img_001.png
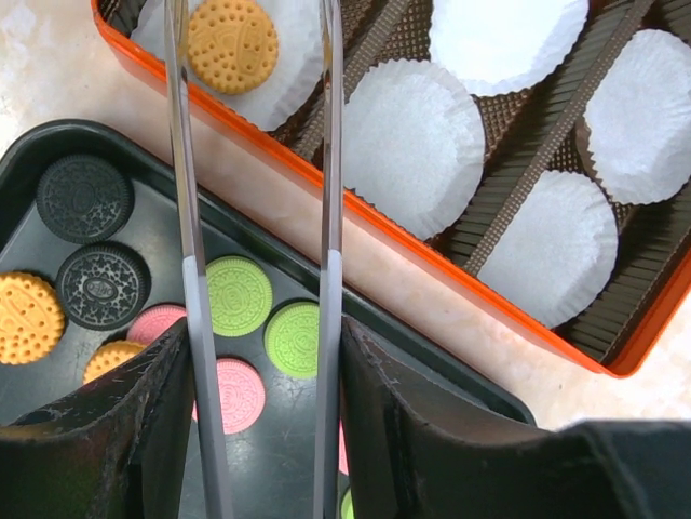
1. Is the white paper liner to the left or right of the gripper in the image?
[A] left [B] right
[B] right
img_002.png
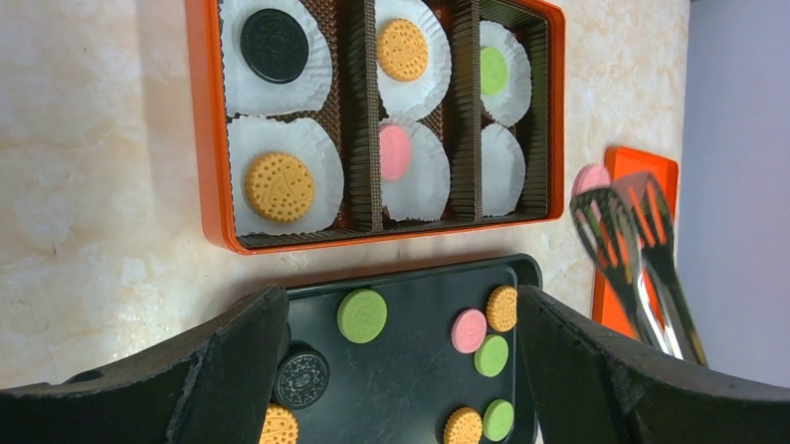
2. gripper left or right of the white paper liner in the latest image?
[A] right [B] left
[A] right
